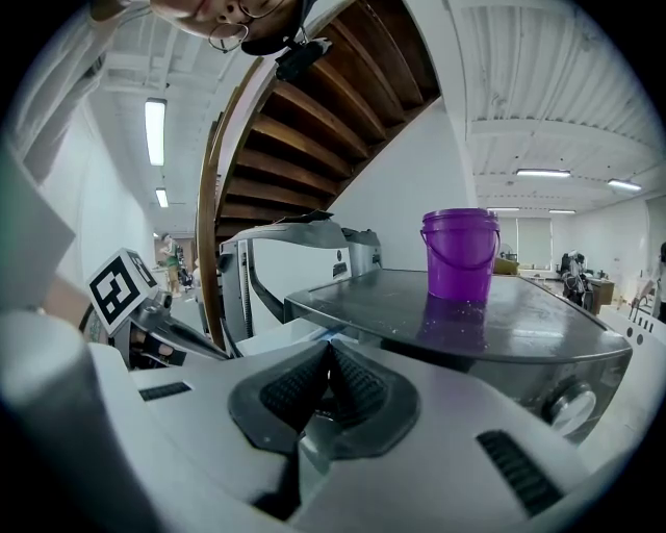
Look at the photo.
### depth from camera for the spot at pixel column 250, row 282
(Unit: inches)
Around 24.5 inches

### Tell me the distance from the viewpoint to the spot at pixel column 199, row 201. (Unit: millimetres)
Around 1089 millimetres

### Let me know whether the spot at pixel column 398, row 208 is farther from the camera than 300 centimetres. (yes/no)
No

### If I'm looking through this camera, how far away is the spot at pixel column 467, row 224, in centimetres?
Around 22.2 centimetres

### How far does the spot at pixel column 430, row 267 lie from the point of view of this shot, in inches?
Around 12.3 inches

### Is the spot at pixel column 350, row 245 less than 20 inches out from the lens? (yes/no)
No

